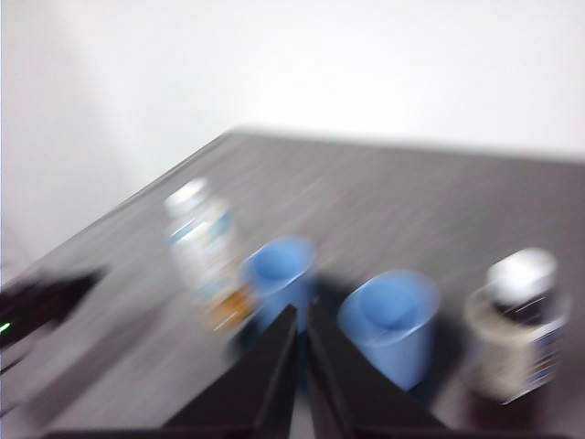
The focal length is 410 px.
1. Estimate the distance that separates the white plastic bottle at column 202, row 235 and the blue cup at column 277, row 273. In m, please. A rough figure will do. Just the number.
0.11
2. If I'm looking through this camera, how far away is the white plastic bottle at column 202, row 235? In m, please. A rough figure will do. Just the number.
0.51
